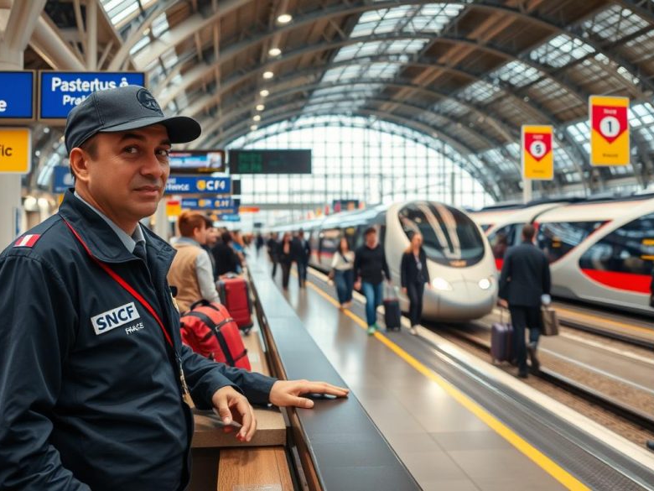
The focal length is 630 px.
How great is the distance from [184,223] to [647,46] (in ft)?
92.9

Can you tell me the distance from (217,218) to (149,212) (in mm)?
41418

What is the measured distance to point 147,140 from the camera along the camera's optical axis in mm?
1461

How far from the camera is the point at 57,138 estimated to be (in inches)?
1075

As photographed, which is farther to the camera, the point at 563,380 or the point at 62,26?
the point at 62,26

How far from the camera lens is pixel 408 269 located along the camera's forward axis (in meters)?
9.43

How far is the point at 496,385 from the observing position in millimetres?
6608

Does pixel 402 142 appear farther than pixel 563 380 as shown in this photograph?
Yes

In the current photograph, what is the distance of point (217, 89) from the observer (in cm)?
2700

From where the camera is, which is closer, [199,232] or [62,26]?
[199,232]

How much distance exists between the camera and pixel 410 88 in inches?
1723

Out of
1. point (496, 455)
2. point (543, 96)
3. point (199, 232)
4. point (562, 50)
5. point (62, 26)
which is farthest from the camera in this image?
point (543, 96)

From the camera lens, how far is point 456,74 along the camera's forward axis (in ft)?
129

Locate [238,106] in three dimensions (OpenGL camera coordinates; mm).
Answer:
(-5061, 7955, -35942)

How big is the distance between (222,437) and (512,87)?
129ft

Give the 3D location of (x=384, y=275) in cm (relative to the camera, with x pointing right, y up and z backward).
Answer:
(87, -46, -962)

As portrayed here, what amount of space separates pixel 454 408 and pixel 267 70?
26.6 metres

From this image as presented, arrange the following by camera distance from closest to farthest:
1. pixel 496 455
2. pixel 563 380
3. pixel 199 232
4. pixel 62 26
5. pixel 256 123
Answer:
1. pixel 496 455
2. pixel 199 232
3. pixel 563 380
4. pixel 62 26
5. pixel 256 123

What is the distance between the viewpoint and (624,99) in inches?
547

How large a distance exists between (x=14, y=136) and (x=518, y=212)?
1558 cm

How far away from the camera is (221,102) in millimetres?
33355

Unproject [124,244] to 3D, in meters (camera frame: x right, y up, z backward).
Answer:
(-0.48, 0.00, -1.47)

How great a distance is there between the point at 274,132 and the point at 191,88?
2705cm
